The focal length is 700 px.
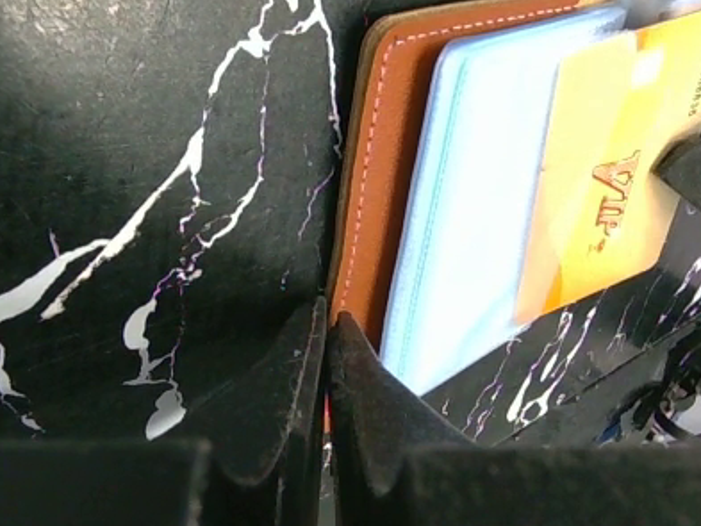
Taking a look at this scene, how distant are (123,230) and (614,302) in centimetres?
23.8

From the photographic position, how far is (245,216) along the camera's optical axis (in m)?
0.122

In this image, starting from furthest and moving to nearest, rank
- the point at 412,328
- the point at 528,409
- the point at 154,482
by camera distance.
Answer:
the point at 528,409 → the point at 412,328 → the point at 154,482

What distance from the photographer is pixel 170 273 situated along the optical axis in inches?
4.60

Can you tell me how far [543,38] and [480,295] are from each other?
0.064 m

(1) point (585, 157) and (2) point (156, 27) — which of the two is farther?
(1) point (585, 157)

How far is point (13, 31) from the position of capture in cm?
7.9

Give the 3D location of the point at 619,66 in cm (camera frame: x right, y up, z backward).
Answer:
(6.0, 4.4, -15.4)

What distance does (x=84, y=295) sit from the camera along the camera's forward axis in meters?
0.107

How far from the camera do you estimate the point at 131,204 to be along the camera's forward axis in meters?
0.104

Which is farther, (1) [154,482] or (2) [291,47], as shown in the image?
(2) [291,47]

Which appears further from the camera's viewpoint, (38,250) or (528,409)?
(528,409)

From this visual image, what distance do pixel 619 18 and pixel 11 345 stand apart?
5.32 inches

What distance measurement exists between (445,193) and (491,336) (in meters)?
0.061

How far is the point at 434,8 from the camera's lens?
120mm

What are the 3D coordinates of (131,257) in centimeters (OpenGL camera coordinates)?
(-3.5, 0.1, -10.9)

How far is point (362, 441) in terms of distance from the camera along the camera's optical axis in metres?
0.079

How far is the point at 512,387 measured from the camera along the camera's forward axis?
0.265 meters

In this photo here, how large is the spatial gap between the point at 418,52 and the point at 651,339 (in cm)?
30.4

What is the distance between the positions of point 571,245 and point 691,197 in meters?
0.035

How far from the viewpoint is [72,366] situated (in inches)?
4.45

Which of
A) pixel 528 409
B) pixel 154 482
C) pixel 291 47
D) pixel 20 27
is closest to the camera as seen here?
pixel 154 482

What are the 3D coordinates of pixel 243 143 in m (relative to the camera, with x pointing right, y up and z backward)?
(-0.017, 0.019, -0.112)
